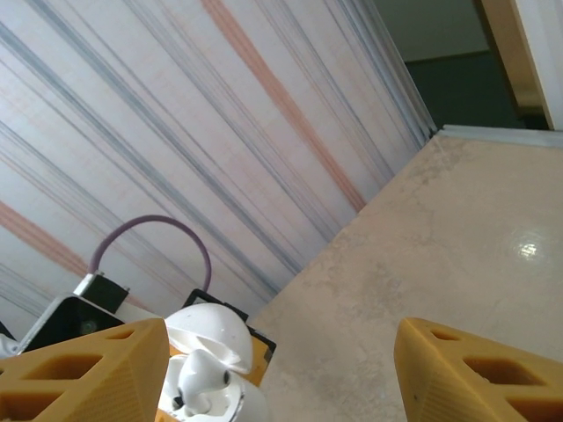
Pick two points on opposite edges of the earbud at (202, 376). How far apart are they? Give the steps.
Real size ≈ 1.8 cm
Opposite edges: (183, 403), (216, 358)
Apparent size = sqrt((216 - 183)^2 + (403 - 358)^2) = 56 px
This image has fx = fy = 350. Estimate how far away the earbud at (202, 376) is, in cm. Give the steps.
Distance = focal length * real size / apparent size = 350 * 1.8 / 56 = 11.2 cm
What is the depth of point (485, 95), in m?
2.218
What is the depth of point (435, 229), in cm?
61.8
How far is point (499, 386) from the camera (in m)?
0.060
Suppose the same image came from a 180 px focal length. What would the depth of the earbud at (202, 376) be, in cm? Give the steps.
Distance = focal length * real size / apparent size = 180 * 1.8 / 56 = 5.8 cm
